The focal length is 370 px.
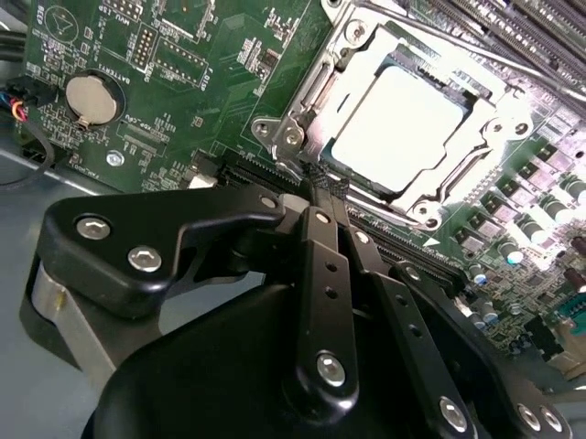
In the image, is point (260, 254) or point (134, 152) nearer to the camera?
point (260, 254)

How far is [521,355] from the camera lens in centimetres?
22.4

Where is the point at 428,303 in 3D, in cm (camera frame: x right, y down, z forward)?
(4.0, 2.5, 10.6)

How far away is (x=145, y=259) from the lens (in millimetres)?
72

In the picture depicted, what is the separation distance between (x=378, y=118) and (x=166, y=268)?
0.105m

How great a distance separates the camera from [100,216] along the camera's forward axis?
7.7 cm

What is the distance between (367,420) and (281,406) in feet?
0.054

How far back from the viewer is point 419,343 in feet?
0.261

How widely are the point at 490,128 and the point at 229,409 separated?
142mm

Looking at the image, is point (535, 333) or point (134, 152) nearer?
point (134, 152)

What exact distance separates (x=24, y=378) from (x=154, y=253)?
0.256 metres

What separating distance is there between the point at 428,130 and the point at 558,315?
5.88 inches

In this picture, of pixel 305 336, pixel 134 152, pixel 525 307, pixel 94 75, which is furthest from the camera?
pixel 525 307

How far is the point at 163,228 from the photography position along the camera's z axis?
0.082 meters

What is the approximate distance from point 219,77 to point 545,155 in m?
0.141

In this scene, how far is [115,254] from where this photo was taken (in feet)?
0.228

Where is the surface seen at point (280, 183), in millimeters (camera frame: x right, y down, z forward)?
(-5, -16, 166)

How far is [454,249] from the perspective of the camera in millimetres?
187

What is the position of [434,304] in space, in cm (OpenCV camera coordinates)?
(4.2, 2.5, 10.6)

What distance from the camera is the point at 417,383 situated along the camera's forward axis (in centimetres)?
6.8

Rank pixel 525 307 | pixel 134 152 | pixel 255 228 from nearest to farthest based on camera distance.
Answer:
pixel 255 228 → pixel 134 152 → pixel 525 307

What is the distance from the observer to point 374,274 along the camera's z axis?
0.100m
